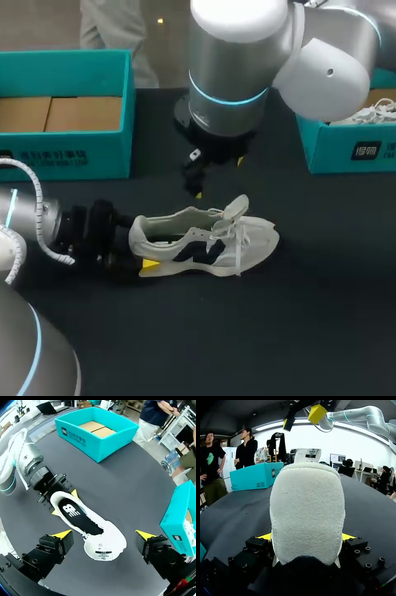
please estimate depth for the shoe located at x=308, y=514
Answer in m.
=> 0.05 metres
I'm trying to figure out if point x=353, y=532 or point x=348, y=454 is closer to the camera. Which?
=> point x=353, y=532
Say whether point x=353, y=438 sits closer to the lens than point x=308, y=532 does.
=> nope
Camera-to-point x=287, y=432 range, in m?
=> 2.59 metres
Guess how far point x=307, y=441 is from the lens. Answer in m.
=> 2.64 metres
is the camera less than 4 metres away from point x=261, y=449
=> yep
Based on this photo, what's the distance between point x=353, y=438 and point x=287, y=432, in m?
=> 2.60 metres
